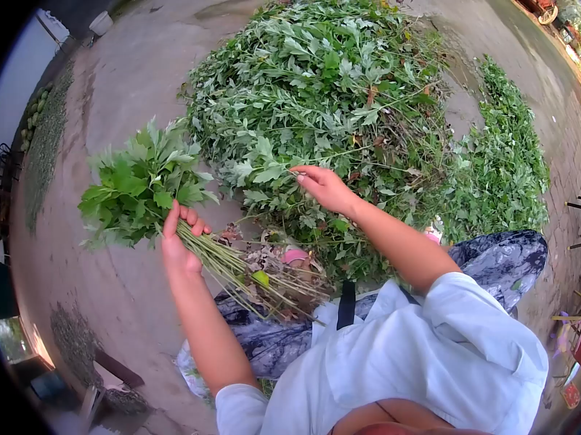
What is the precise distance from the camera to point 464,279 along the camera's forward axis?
0.790 feet

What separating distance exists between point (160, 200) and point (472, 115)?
1178 mm

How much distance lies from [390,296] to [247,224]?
22.50 inches

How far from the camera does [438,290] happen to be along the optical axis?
0.240 metres

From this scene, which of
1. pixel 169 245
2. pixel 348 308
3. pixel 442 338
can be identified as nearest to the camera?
pixel 442 338

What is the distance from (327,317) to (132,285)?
0.922 metres

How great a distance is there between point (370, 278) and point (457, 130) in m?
0.719

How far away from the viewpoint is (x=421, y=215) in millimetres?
624

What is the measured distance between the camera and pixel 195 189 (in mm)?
331

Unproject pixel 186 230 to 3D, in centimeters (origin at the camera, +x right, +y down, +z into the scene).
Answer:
(-15.4, 2.0, 30.2)

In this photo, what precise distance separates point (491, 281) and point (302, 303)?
1.304 ft

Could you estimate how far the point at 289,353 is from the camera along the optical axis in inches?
14.94

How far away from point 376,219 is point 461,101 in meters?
0.886

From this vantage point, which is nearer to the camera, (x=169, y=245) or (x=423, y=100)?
(x=169, y=245)

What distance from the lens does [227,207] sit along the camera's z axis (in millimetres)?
772

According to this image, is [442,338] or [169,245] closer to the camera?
[442,338]

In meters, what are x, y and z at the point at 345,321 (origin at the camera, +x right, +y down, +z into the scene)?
(0.097, 0.191, 0.366)

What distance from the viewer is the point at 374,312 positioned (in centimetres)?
34.8

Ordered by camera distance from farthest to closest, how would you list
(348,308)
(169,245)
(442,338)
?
1. (348,308)
2. (169,245)
3. (442,338)

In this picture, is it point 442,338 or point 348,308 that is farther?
point 348,308

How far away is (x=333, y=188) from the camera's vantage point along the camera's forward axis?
0.370m

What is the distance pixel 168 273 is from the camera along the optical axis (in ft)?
0.919

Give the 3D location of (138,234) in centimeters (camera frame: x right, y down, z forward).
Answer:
(-22.1, 2.6, 26.6)
